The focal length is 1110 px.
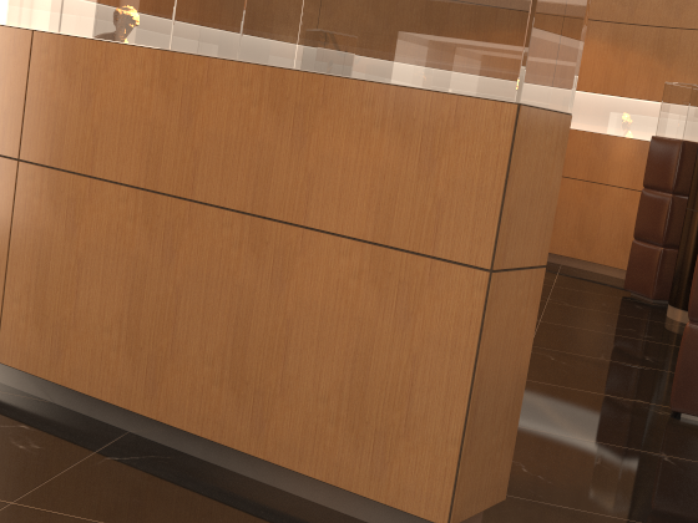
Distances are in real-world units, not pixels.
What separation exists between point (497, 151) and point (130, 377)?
1.73 m

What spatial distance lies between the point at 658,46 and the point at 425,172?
8215mm

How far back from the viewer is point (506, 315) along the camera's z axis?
3.51 metres

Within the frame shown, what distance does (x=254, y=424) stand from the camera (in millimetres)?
3903

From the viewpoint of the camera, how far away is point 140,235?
4.18 metres

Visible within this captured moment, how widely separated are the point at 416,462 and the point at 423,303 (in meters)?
0.51

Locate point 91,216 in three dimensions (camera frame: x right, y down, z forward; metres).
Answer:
(-0.97, -0.17, 4.31)

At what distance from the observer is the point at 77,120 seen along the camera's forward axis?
14.2 ft

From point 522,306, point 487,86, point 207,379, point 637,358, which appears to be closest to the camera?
point 487,86

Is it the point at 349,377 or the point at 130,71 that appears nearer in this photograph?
the point at 349,377

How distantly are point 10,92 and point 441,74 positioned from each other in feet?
6.47

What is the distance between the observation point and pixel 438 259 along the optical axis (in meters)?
3.47

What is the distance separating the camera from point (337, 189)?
12.0 feet

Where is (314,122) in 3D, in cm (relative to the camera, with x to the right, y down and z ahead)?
(-11, -46, 371)

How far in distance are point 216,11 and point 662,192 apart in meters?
6.75

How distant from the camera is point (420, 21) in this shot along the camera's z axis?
3474mm

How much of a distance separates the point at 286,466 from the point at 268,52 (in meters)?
1.42

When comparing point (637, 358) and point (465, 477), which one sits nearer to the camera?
point (465, 477)

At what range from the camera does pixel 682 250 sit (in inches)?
356

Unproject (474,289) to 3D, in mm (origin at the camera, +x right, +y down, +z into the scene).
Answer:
(387, 87, 3395)

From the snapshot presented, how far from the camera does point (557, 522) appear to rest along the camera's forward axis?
13.0ft

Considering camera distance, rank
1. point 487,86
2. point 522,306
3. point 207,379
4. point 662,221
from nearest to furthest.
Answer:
1. point 487,86
2. point 522,306
3. point 207,379
4. point 662,221

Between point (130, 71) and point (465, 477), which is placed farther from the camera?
point (130, 71)
